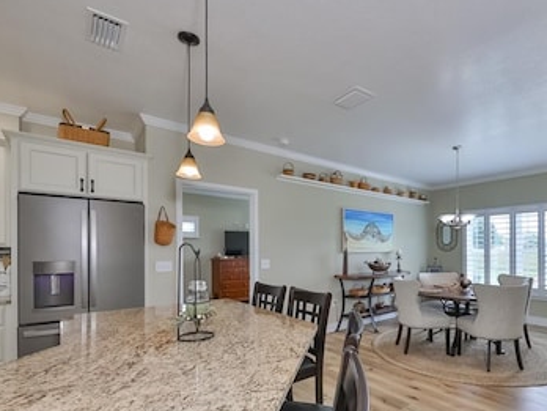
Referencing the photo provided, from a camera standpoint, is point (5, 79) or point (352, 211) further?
point (352, 211)

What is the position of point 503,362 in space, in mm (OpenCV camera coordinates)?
(2509, 1703, 3117)

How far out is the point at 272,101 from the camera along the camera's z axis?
339 centimetres

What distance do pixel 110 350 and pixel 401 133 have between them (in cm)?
356

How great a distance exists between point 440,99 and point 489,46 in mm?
804

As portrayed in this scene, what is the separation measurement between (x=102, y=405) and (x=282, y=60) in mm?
2402

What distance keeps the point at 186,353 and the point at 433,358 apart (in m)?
3.19

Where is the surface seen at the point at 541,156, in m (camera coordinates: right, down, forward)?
(3.88, -0.71, 4.41)

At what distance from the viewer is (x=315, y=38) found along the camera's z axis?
2.40 meters

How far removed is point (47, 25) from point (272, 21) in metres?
1.36

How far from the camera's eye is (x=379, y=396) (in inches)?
104

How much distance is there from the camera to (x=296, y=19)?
2243 mm

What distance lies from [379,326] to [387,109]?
3.45m

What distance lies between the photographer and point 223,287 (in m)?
6.85

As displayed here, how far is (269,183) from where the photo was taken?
183 inches

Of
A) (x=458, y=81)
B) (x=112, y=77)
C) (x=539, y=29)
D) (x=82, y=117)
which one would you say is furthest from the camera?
(x=82, y=117)

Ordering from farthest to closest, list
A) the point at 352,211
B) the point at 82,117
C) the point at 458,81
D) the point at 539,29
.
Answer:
the point at 352,211 → the point at 82,117 → the point at 458,81 → the point at 539,29

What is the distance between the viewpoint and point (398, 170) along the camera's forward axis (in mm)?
5658

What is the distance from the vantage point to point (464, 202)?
19.8ft

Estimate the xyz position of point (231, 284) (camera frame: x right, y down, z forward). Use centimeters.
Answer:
(-69, 159, 689)

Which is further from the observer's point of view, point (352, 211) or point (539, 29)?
point (352, 211)

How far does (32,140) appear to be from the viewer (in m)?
3.29

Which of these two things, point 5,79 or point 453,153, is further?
point 453,153
